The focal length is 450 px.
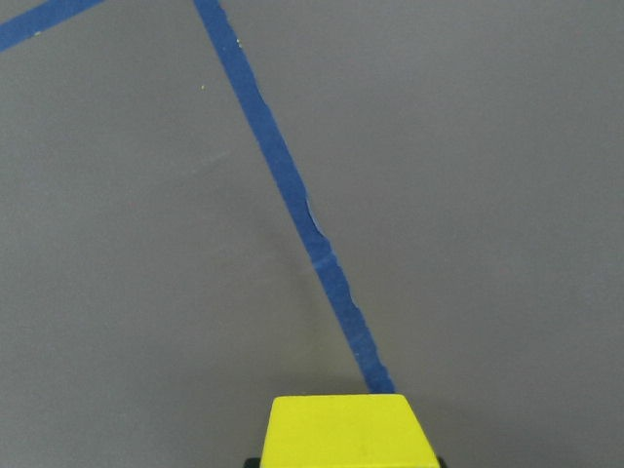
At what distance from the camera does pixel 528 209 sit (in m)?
0.18

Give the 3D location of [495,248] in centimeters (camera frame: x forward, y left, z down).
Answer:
(18.3, -7.4, 0.5)

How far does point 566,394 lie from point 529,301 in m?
0.04

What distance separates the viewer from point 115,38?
18.3cm

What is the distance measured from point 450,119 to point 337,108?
0.05 metres

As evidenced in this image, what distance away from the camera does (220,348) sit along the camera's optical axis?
0.615 ft

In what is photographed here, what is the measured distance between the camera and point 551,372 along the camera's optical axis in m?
0.18

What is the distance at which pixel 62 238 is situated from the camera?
187 mm

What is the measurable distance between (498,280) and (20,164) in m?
0.20

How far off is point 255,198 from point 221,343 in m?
0.06

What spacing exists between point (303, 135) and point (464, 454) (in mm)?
147

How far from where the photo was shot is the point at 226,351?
187mm

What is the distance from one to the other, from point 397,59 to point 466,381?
13.3cm

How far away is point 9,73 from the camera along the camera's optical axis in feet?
0.61

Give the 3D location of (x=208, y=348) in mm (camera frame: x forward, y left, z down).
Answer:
(187, 43, 47)

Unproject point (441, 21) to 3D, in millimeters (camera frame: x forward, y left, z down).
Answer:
(180, -51, -85)

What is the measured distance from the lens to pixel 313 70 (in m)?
0.18

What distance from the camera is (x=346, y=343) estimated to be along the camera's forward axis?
0.610ft
